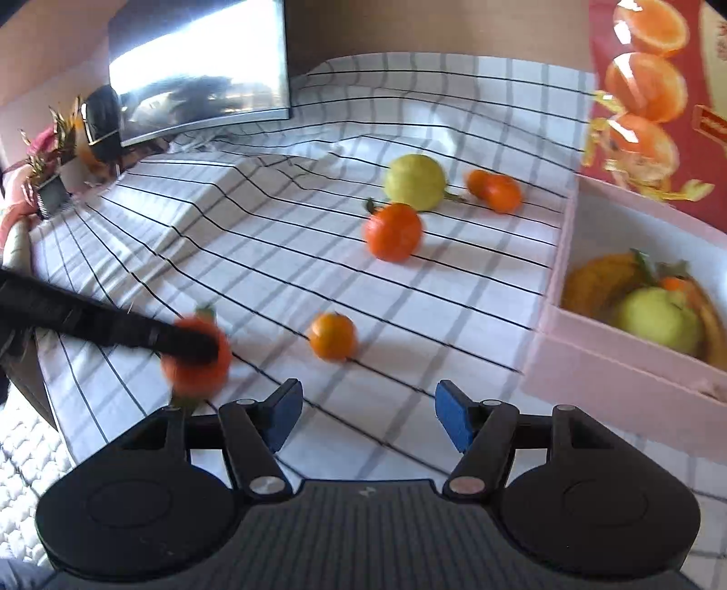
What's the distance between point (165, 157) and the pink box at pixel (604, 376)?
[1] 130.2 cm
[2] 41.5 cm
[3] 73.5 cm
3
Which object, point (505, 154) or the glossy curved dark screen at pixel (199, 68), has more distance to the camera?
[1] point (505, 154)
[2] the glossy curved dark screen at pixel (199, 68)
2
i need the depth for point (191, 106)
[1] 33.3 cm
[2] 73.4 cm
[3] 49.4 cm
3
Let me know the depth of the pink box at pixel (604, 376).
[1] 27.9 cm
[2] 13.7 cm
2
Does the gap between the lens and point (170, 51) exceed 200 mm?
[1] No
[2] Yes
2
